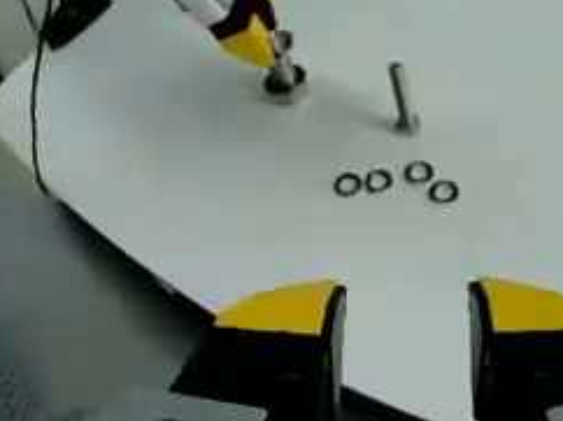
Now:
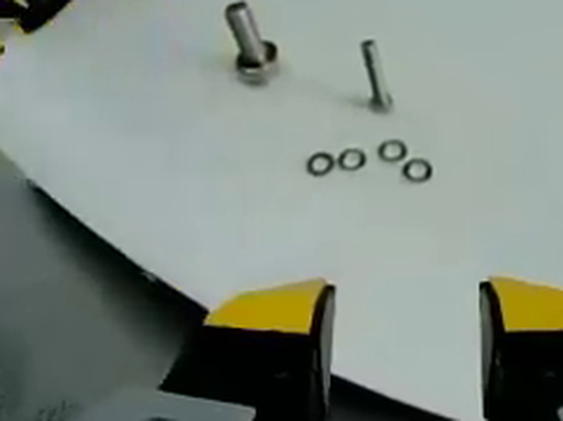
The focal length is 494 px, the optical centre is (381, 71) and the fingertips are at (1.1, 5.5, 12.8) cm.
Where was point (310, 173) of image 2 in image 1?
[336, 194]
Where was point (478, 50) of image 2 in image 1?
[503, 71]
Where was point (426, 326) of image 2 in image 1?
[438, 337]
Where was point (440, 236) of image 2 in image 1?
[465, 255]
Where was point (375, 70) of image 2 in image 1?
[402, 93]
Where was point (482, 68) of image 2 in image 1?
[508, 90]
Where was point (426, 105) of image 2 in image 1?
[452, 125]
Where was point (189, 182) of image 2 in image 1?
[215, 200]
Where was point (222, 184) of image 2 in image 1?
[248, 203]
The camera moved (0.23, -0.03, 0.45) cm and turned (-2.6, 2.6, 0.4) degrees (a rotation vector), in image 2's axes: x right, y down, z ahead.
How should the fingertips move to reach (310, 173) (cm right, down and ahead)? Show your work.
Match in image 1: (336, 194)
Lens distortion: small
With the camera's turn undone = (336, 194) rotated by (2.6, -2.6, -0.4) degrees = (315, 171)
Shift in x = 315 − 310 = 5 px, too small to triangulate
Estimated depth ≈ 32.0 cm
Right of the camera ≈ -4.7 cm
Down from the camera ≈ 6.8 cm
Offset = (right, down, depth) − fingertips = (-4.7, 6.8, 32.0) − (1.1, 5.5, 12.8) = (-5.8, 1.3, 19.2) cm
Is that point where the fingertips would close? no
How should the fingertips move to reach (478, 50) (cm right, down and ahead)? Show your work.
Match in image 1: (503, 71)
Lens distortion: small
With the camera's turn undone = (503, 71) rotated by (2.6, -2.6, -0.4) degrees = (479, 48)
Shift in y = 48 − 50 = -2 px, too small to triangulate
Estimated depth ≈ 37.8 cm
Right of the camera = (x − centre x) × depth ÷ focal length = (478 − 381) × 37.8 ÷ 494 = 7.4 cm
Down from the camera = (y − centre y) × depth ÷ focal length = (50 − 71) × 37.8 ÷ 494 = -1.6 cm
Offset = (right, down, depth) − fingertips = (7.4, -1.6, 37.8) − (1.1, 5.5, 12.8) = (6.3, -7.1, 25.0) cm
Is that point where the fingertips would close? no
